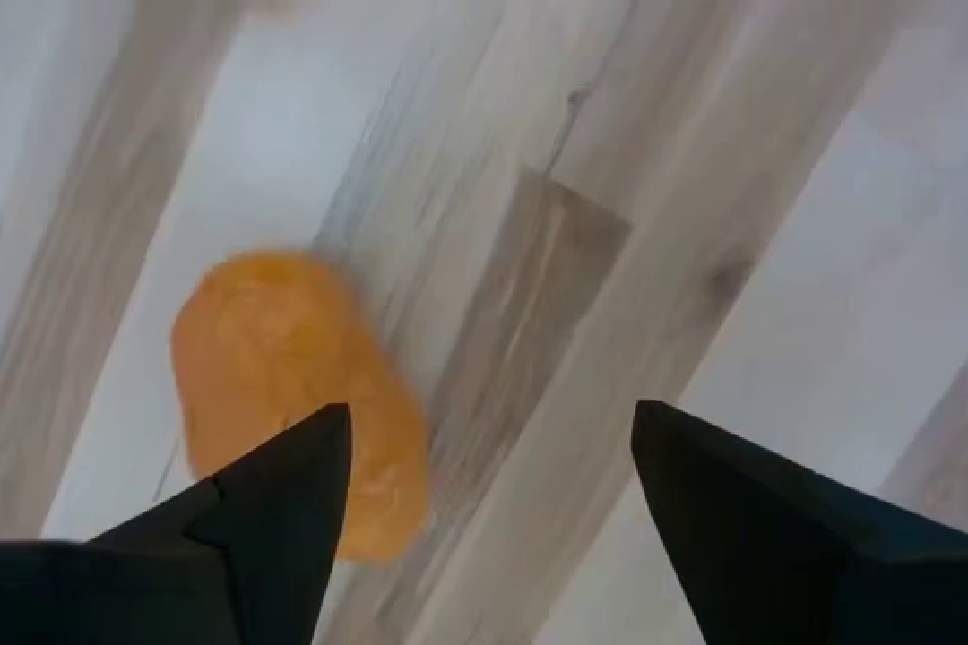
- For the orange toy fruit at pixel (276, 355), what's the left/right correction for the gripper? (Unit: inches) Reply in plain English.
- Measured left/right from the fingertips, the orange toy fruit at pixel (276, 355) sits 1.9 inches left.
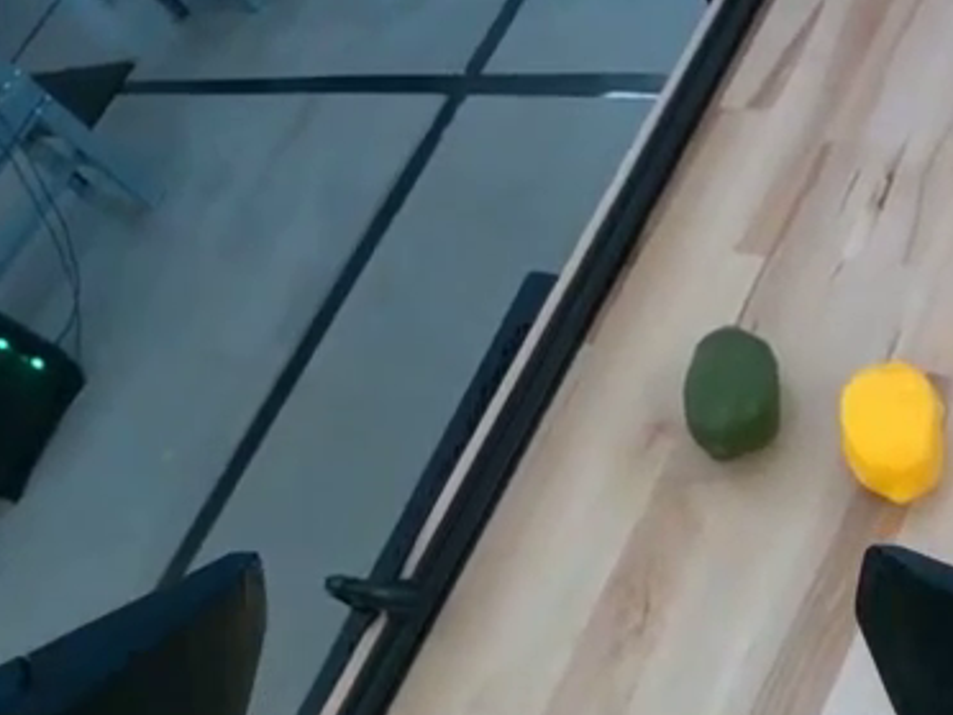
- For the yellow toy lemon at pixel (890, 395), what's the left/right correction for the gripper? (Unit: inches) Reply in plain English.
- Measured left/right from the fingertips, the yellow toy lemon at pixel (890, 395) sits 7.2 inches right.
